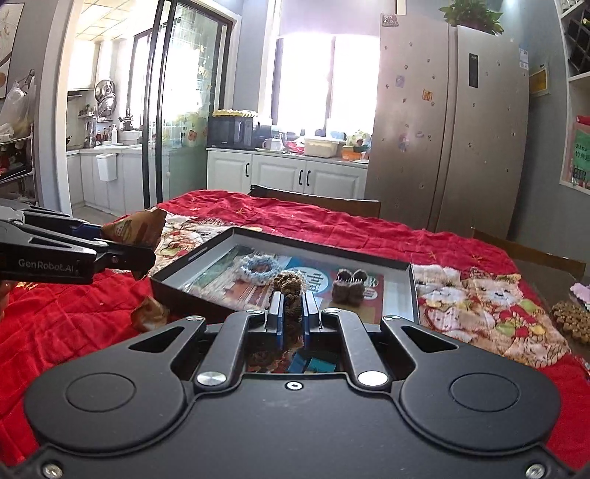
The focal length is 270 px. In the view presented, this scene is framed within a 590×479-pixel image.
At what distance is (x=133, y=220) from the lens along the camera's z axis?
0.602ft

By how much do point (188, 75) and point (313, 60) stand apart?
1100 mm

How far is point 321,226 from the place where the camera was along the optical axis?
0.626m

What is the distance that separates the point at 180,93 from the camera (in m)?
1.921

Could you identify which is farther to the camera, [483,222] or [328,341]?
[483,222]

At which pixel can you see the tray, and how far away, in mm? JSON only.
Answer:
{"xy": [324, 254], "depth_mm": 454}

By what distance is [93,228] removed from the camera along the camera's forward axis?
0.178 m

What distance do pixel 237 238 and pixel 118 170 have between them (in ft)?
9.010

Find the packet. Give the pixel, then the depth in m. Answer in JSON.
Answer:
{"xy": [134, 230], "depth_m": 0.182}

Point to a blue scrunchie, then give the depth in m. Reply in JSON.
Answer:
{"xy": [259, 267], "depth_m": 0.414}

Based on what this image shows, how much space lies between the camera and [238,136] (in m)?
2.091

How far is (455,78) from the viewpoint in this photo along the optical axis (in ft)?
3.651

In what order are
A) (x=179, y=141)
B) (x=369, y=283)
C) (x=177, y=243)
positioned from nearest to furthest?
(x=369, y=283) < (x=177, y=243) < (x=179, y=141)

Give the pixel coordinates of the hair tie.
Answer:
(289,286)

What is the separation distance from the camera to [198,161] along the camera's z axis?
235.5 centimetres

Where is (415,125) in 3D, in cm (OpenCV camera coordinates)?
(64.9, -56.6, 128.9)

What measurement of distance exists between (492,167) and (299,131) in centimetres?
161.6

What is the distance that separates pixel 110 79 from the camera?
2834mm

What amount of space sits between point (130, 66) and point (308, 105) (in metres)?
2.755

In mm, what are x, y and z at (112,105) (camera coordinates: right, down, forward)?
(-2574, -1797, 2993)
